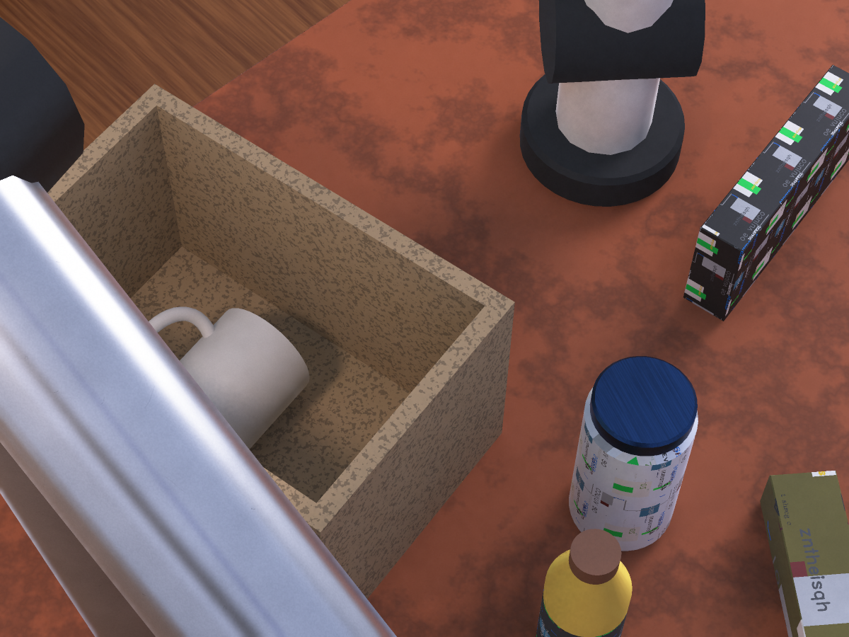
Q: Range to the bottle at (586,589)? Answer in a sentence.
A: In this image, the depth of the bottle at (586,589) is roughly 106 centimeters.
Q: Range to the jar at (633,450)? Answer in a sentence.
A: In this image, the depth of the jar at (633,450) is roughly 111 centimeters.
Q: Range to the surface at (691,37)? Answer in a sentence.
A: In this image, the depth of the surface at (691,37) is roughly 125 centimeters.
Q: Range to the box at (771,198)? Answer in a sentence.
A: In this image, the depth of the box at (771,198) is roughly 128 centimeters.
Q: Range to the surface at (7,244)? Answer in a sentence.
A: In this image, the depth of the surface at (7,244) is roughly 63 centimeters.
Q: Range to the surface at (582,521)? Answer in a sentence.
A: In this image, the depth of the surface at (582,521) is roughly 121 centimeters.
